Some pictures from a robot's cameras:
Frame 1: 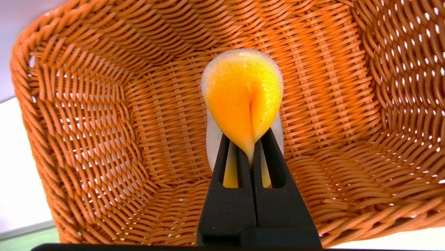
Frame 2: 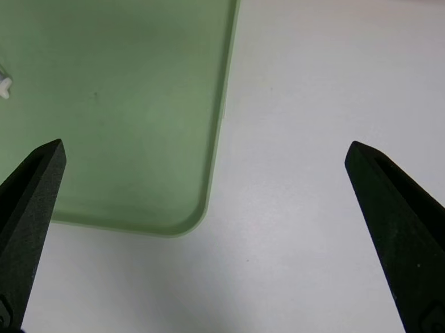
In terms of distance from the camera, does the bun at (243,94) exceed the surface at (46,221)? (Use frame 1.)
No.

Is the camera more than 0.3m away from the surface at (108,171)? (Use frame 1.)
No.

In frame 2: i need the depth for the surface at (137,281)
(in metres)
Around 0.341m.

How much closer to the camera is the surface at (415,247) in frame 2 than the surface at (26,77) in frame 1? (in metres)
0.079m.

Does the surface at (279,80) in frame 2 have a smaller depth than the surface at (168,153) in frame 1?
No.

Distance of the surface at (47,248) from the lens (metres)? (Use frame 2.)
Around 0.324m.

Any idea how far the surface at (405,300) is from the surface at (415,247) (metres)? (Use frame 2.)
Around 0.014m.

